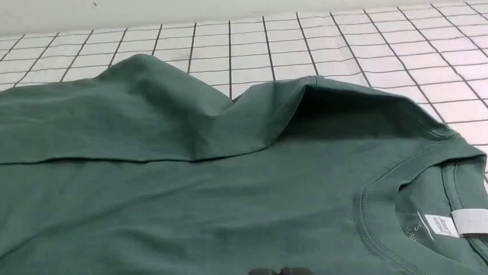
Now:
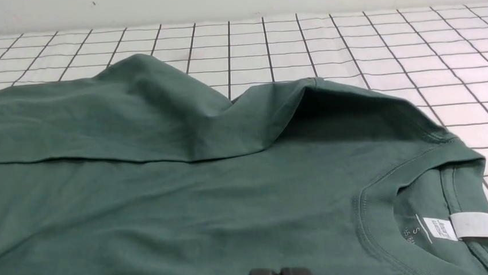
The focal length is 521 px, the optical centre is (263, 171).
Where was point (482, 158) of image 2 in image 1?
[483, 155]
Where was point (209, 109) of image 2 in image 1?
[210, 108]
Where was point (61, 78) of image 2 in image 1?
[62, 78]
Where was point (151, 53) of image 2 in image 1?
[152, 53]
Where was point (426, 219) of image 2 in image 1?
[427, 216]
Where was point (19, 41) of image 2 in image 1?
[20, 42]
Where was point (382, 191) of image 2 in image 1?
[384, 188]
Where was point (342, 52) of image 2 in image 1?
[342, 50]
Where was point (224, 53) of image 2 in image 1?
[225, 52]
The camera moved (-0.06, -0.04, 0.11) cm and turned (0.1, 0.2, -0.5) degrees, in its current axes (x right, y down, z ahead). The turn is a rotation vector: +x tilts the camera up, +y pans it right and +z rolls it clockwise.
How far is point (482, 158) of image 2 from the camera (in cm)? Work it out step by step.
Match in image 1: (483, 155)
Lens distortion: small
Without the rotation = (483, 155) rotated by (-0.1, -0.2, 0.5) degrees = (481, 158)
Disparity in x = 481 - 482 = -1 px, too small to triangulate
Depth ≈ 40.8 cm
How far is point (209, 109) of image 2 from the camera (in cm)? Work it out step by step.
Match in image 1: (210, 108)
Lens distortion: small
Without the rotation = (210, 108) rotated by (-0.1, -0.2, 0.5) degrees = (209, 108)
Disparity in y = 108 - 109 = -1 px, too small to triangulate
Depth ≈ 44.9 cm
